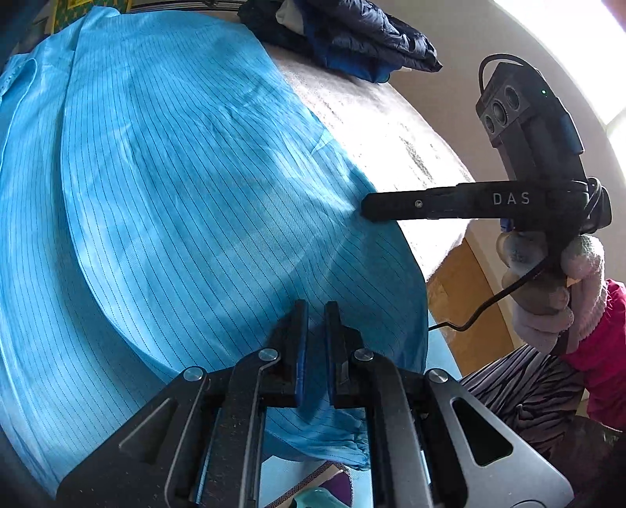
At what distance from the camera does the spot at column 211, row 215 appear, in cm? The spot at column 211, row 215 sits about 13 centimeters away.
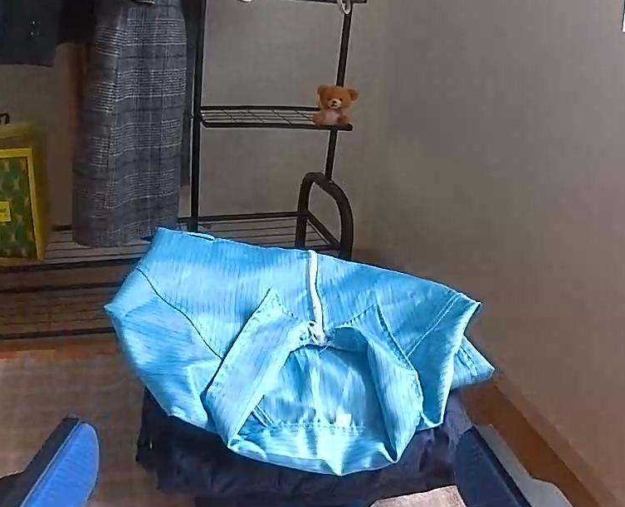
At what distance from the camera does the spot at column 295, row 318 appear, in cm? The spot at column 295, row 318 sits about 50 centimeters away.
